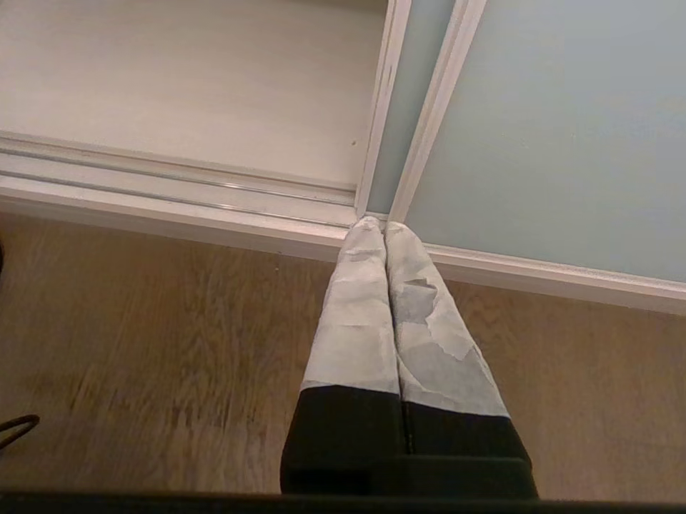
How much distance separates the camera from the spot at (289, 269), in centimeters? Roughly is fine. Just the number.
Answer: 75
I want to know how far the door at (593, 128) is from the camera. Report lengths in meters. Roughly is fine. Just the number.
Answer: 0.45
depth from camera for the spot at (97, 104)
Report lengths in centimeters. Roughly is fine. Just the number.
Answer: 76
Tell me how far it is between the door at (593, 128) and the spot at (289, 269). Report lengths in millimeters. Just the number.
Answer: 471
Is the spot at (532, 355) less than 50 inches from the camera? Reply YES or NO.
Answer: YES
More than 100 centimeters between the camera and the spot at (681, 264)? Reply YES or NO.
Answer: NO
